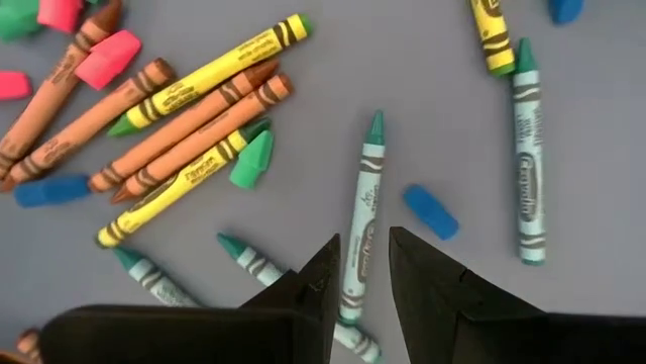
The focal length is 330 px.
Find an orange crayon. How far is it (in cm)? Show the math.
Location: (249, 79)
Edges: (91, 189), (276, 60)
Size in pixels = √((276 − 91)² + (189 − 60)²) = 226 px
Actual size ≈ 9.3 cm
Depth = focal length × actual size / size in pixels = 330 × 9.3 / 226 = 13.6 cm
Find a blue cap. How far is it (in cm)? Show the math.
Location: (427, 207)
Edges: (406, 188), (455, 234)
Size in pixels = √((455 − 406)² + (234 − 188)²) = 67 px
Actual size ≈ 2.7 cm
Depth = focal length × actual size / size in pixels = 330 × 2.7 / 67 = 13.3 cm
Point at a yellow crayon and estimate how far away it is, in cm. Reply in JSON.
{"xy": [499, 52], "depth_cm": 12.1}
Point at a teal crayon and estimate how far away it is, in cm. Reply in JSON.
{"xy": [249, 259], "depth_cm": 14.1}
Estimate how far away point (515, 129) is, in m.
0.13
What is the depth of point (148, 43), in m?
0.13
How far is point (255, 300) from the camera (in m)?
0.06
